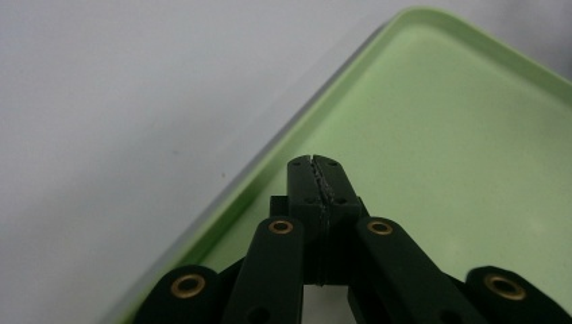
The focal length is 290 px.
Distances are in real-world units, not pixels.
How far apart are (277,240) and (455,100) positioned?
16.1 cm

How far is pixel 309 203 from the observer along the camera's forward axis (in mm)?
78

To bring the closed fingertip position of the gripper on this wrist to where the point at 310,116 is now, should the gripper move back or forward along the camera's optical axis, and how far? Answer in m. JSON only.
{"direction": "forward", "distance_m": 0.027}

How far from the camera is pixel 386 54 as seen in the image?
0.18 metres

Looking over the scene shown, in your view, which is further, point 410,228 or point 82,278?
point 410,228

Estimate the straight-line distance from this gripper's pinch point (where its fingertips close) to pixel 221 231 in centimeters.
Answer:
4.0

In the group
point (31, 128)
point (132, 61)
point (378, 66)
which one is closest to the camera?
point (31, 128)

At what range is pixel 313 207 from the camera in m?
0.08

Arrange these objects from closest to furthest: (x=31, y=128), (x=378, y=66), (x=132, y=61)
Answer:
1. (x=31, y=128)
2. (x=132, y=61)
3. (x=378, y=66)

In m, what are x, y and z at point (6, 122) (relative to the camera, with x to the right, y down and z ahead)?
(-0.124, -0.018, 0.129)

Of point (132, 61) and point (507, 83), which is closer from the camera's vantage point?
point (132, 61)

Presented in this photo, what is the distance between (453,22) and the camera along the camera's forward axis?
7.72 inches

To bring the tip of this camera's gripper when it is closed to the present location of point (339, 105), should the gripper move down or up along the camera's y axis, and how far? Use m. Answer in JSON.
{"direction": "up", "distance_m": 0.038}

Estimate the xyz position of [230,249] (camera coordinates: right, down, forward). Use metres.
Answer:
(-0.022, 0.034, 0.115)

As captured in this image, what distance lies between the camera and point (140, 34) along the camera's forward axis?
164 millimetres

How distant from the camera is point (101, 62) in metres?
0.15

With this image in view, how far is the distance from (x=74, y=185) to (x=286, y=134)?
9.5cm

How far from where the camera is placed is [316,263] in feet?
0.25

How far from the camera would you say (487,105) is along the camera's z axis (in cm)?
17.9

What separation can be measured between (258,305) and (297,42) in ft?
0.54

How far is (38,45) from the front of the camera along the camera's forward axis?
149 mm

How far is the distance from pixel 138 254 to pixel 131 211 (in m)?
0.02

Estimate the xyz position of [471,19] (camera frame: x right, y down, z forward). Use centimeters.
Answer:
(14.3, -11.0, 22.4)

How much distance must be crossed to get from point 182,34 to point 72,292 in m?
0.14

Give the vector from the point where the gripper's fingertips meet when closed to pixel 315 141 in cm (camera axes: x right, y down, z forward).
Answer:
(0.5, -1.8, 3.2)

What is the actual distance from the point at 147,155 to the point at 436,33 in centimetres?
20.0

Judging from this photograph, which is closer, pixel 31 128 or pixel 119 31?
pixel 31 128
